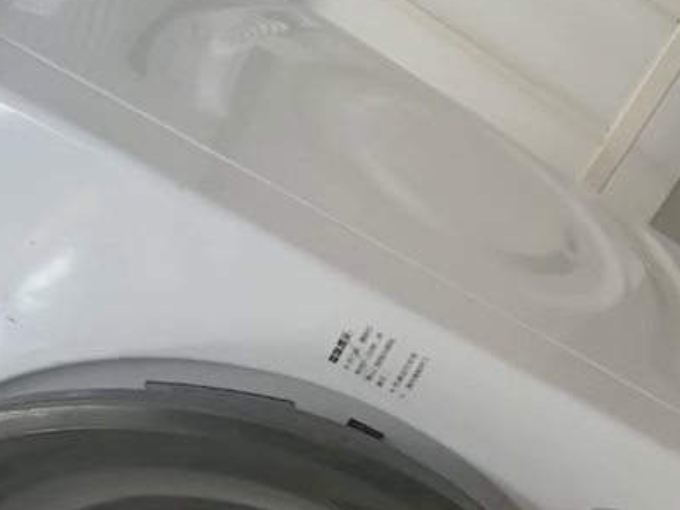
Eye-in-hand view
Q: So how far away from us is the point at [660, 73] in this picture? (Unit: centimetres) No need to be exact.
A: Approx. 114 centimetres.
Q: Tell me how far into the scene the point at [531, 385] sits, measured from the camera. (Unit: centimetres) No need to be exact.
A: Approx. 43 centimetres.
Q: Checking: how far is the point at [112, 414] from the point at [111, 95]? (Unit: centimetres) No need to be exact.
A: Approx. 16 centimetres.
